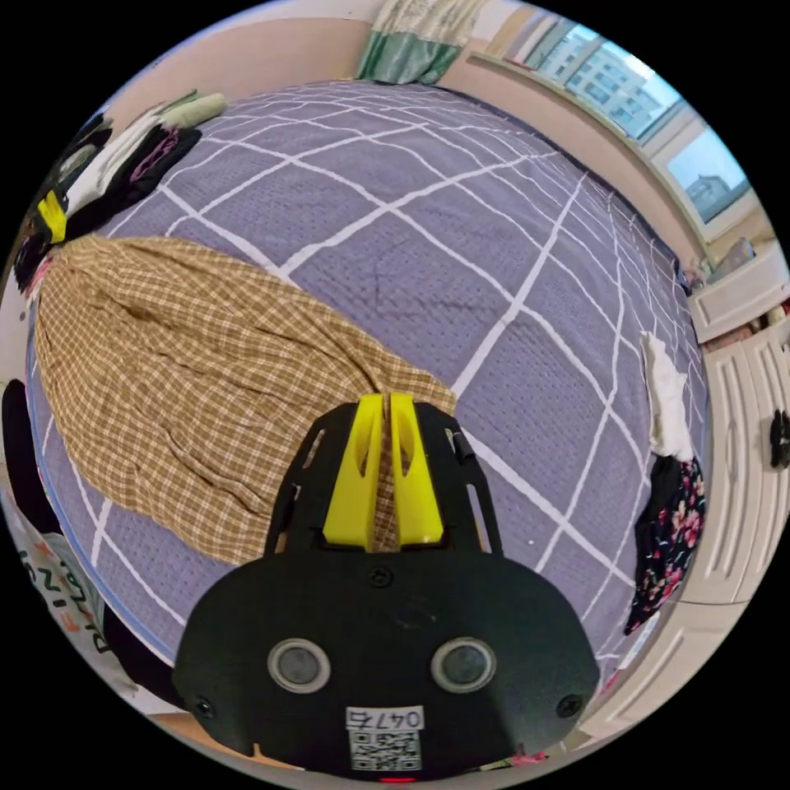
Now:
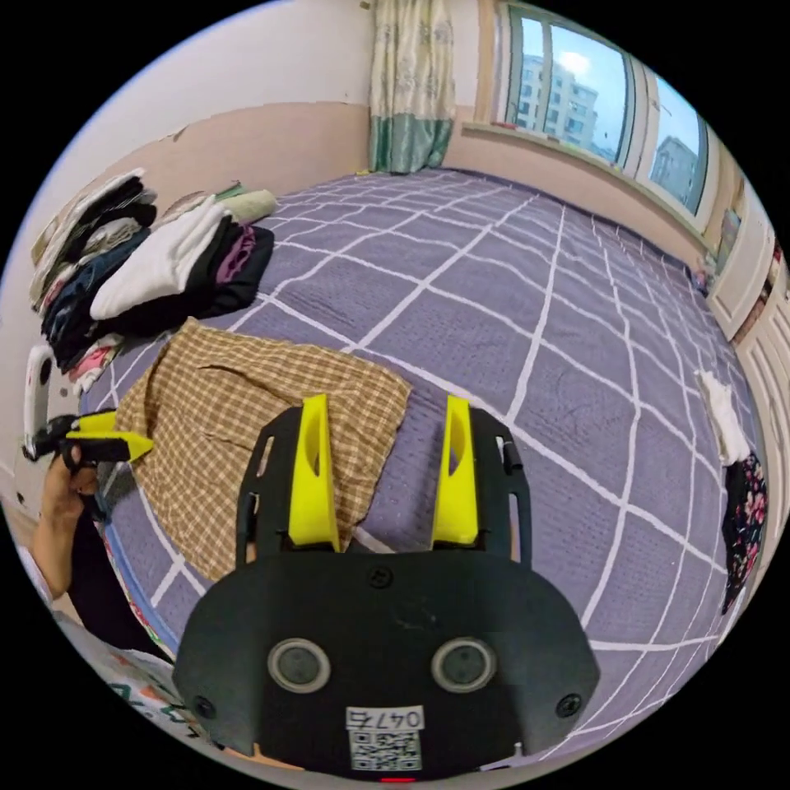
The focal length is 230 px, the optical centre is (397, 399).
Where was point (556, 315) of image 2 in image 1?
[440, 195]
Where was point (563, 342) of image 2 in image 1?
[427, 216]
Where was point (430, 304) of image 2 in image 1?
[282, 175]
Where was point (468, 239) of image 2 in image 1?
[386, 130]
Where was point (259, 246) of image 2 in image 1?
[180, 145]
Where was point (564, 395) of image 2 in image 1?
[384, 257]
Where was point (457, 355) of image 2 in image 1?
[272, 213]
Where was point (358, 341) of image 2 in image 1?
[198, 210]
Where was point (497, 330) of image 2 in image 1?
[337, 194]
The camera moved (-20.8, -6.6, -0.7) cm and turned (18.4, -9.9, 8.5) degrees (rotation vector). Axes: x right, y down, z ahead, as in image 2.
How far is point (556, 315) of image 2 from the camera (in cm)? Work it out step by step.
Same point in image 1: (440, 195)
Lens distortion: too large to triangulate
Depth: about 34.0 cm
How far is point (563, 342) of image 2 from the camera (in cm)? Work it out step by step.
Same point in image 1: (427, 216)
Lens distortion: too large to triangulate
Depth: about 30.6 cm
